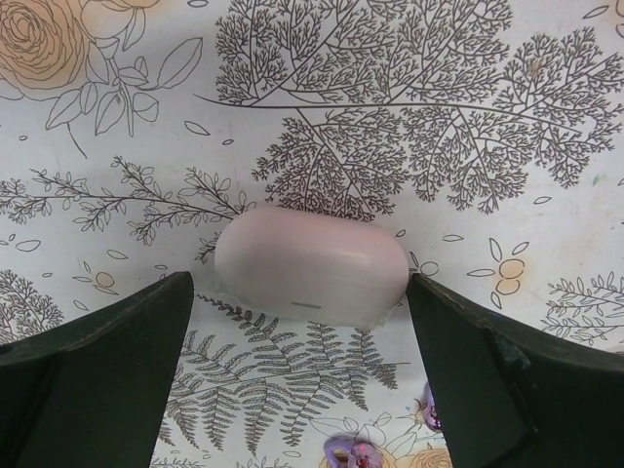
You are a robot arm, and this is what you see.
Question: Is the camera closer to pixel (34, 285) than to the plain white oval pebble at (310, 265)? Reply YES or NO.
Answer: NO

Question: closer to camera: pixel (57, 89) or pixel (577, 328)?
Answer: pixel (57, 89)

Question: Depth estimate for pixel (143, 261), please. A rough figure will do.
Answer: 15 centimeters

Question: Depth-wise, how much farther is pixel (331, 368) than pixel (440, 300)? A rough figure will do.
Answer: 5 centimeters

